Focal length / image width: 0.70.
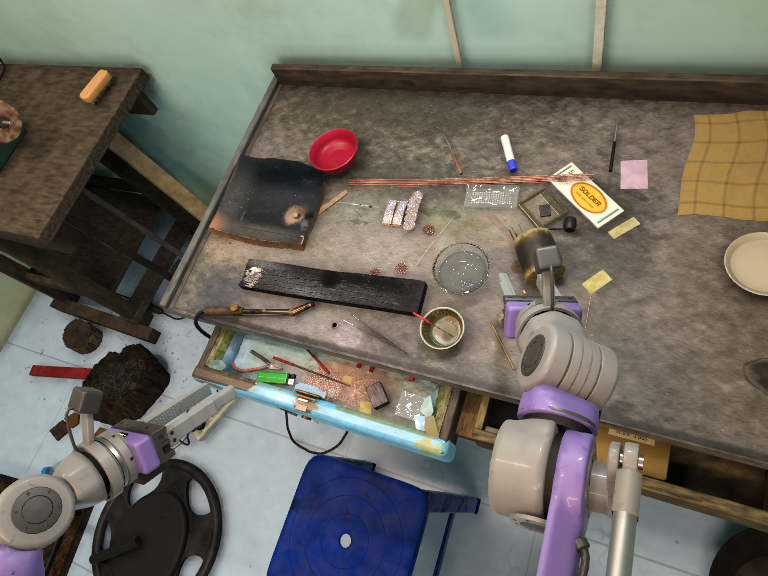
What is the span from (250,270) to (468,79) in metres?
0.545

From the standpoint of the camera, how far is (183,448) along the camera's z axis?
1772 mm

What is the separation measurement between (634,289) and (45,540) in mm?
785

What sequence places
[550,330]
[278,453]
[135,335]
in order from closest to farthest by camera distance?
[550,330], [278,453], [135,335]

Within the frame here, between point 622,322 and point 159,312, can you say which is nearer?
point 622,322

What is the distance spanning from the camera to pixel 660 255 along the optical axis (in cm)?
81.9

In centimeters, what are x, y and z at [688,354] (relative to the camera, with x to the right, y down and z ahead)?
(41.9, 9.1, 74.9)

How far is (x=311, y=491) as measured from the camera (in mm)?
1144

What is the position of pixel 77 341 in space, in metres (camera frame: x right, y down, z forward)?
(-1.135, 0.198, 2.016)

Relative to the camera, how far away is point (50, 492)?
0.522m

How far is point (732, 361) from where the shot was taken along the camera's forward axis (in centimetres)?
73.0

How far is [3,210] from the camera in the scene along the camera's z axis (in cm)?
130.4

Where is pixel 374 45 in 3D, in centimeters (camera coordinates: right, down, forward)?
(-1.9, -48.0, 107.9)

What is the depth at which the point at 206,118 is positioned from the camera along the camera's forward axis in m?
1.541

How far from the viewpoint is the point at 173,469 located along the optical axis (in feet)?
5.649

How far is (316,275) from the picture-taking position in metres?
0.959

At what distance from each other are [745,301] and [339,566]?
2.782 feet

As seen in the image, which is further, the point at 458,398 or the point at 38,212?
the point at 38,212

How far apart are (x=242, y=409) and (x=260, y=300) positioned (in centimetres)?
89.3

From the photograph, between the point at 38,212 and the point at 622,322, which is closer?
the point at 622,322

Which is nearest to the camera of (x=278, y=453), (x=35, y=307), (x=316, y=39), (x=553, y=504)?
(x=553, y=504)

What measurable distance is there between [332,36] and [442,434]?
79.8 cm

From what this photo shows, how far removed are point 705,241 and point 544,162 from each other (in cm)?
28.4
